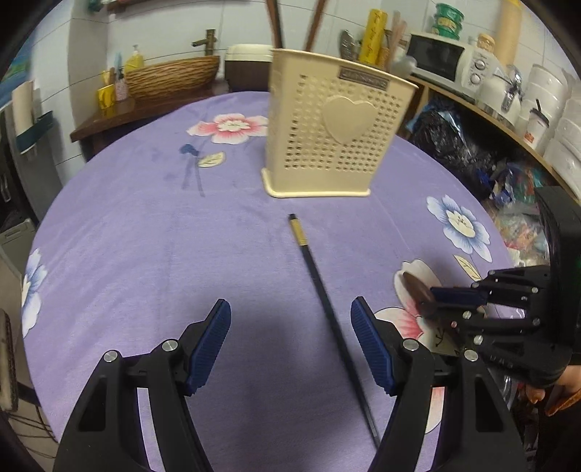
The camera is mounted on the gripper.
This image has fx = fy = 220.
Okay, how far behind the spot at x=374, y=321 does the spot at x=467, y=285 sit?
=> 10.6cm
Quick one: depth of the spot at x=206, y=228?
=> 19.6cm
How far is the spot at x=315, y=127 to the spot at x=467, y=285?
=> 24.0cm
